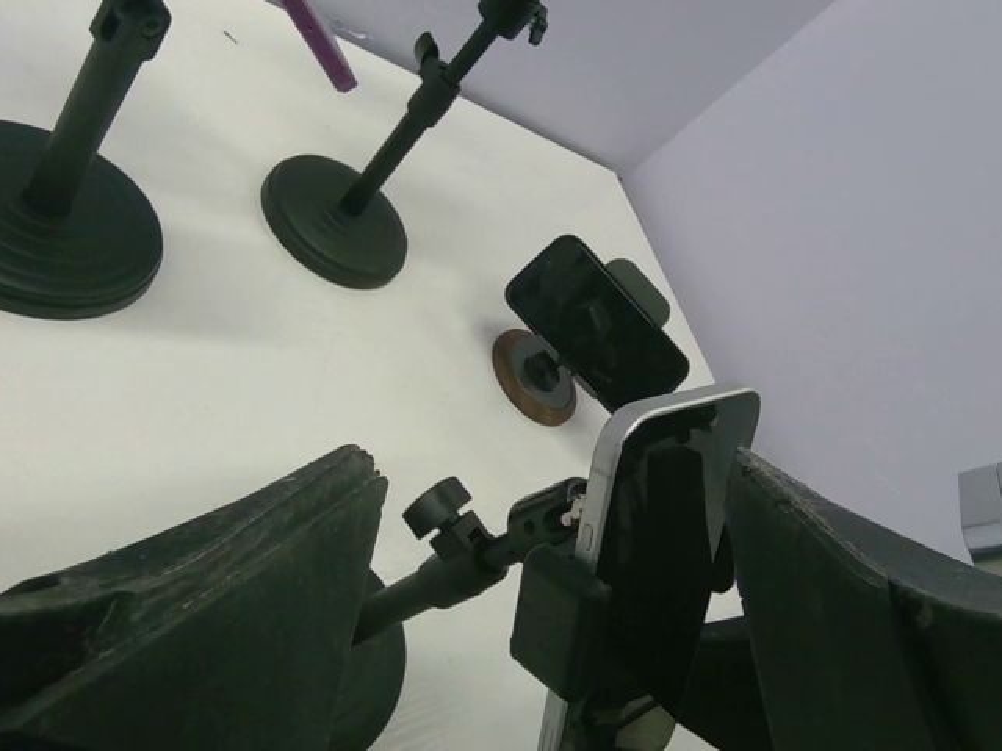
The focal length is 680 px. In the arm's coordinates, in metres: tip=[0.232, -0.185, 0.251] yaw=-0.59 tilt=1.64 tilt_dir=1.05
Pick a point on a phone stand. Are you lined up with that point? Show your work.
Phone stand: pixel (28, 226)
Going straight down, the gripper lands at: (146, 719)
Offset right in the picture ≈ -0.146 m
Offset up in the picture ≈ 0.187 m
Picture right, in the arm's axes = (cos(yaw), sin(yaw)) = (cos(-0.59), sin(-0.59)) = (0.831, -0.556)
Picture up, in the arm's axes = (-sin(yaw), cos(yaw)) = (0.556, 0.831)
Move = offset right * picture right + offset up * picture up = -0.146 * (0.831, -0.556) + 0.187 * (0.556, 0.831) = (-0.017, 0.237) m
Goal = tip + move = (0.232, -0.185) + (-0.017, 0.237) = (0.215, 0.052) m
Distance to move = sqrt((-0.017)^2 + 0.237^2) = 0.238 m
Lined up (within 0.02 m)? 0.238 >= 0.02, so no
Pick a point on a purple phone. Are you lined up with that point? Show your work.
Purple phone: pixel (315, 35)
Going straight down, the gripper lands at: (146, 719)
Offset right in the picture ≈ -0.088 m (as if seen from straight overhead; perspective puts the point's pixel right of the landing spot)
Offset up in the picture ≈ 0.177 m
Picture right, in the arm's axes = (cos(yaw), sin(yaw)) = (cos(-0.59), sin(-0.59)) = (0.831, -0.556)
Picture up, in the arm's axes = (-sin(yaw), cos(yaw)) = (0.556, 0.831)
Move = offset right * picture right + offset up * picture up = -0.088 * (0.831, -0.556) + 0.177 * (0.556, 0.831) = (0.025, 0.196) m
Goal = tip + move = (0.232, -0.185) + (0.025, 0.196) = (0.257, 0.011) m
Distance to move = sqrt(0.025^2 + 0.196^2) = 0.198 m
Lined up (within 0.02 m)? 0.198 >= 0.02, so no
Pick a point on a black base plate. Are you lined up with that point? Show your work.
Black base plate: pixel (348, 246)
Going straight down, the gripper lands at: (146, 719)
Offset right in the picture ≈ -0.005 m (as if seen from straight overhead; perspective puts the point's pixel right of the landing spot)
Offset up in the picture ≈ 0.312 m
Picture right, in the arm's axes = (cos(yaw), sin(yaw)) = (cos(-0.59), sin(-0.59)) = (0.831, -0.556)
Picture up, in the arm's axes = (-sin(yaw), cos(yaw)) = (0.556, 0.831)
Move = offset right * picture right + offset up * picture up = -0.005 * (0.831, -0.556) + 0.312 * (0.556, 0.831) = (0.169, 0.262) m
Goal = tip + move = (0.232, -0.185) + (0.169, 0.262) = (0.401, 0.077) m
Distance to move = sqrt(0.169^2 + 0.262^2) = 0.312 m
Lined up (within 0.02 m)? 0.312 >= 0.02, so no
